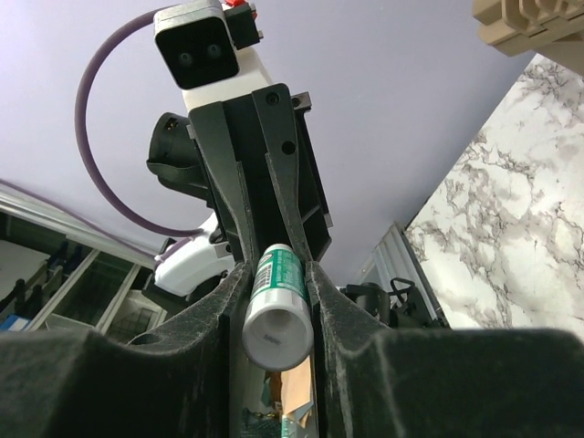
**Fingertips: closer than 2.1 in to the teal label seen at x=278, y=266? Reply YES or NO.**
YES

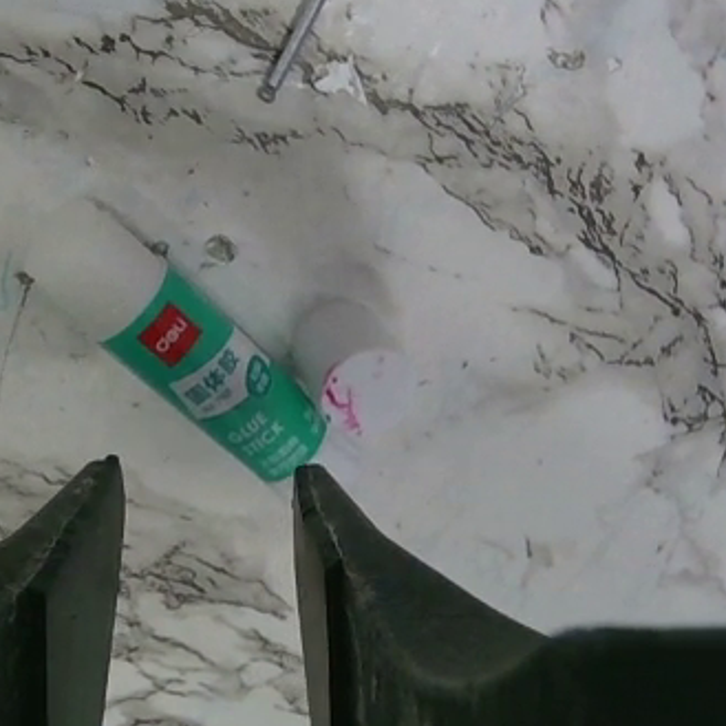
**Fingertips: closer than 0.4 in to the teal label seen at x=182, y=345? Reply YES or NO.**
NO

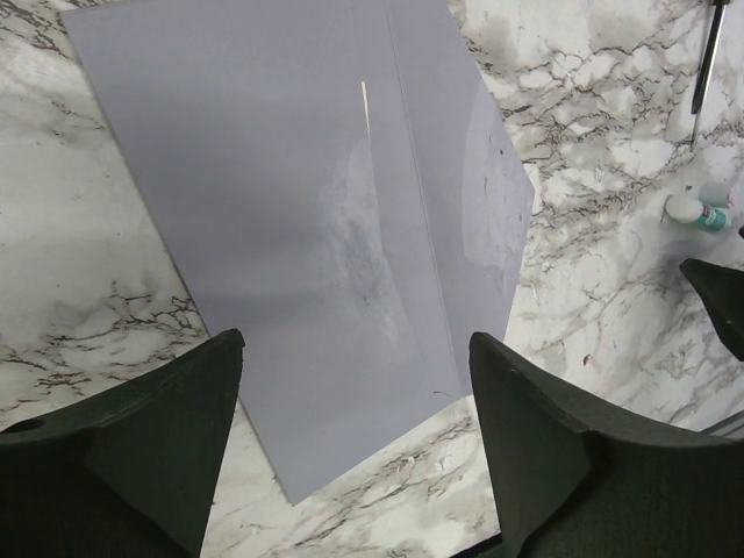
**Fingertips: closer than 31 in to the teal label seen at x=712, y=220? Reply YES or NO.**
YES

